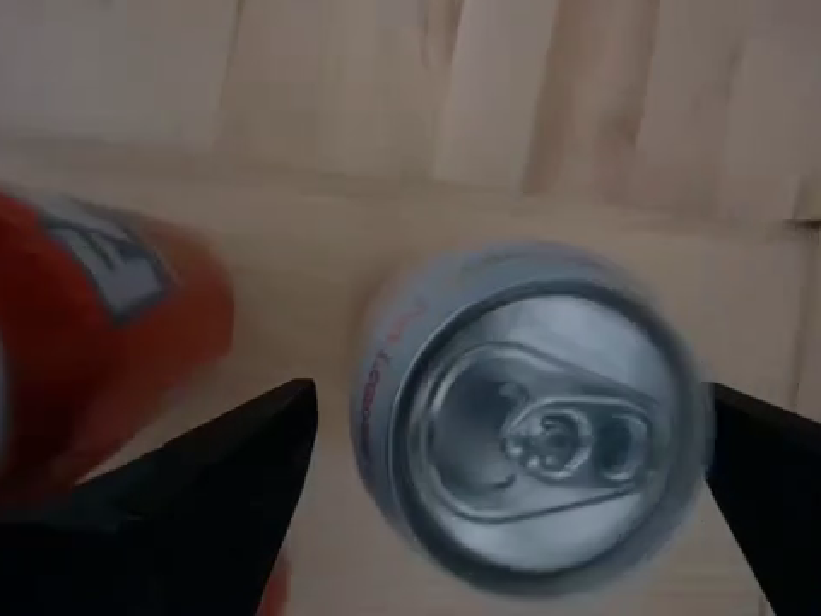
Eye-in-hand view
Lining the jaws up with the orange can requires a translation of seven centimetres to the left and three centimetres up.
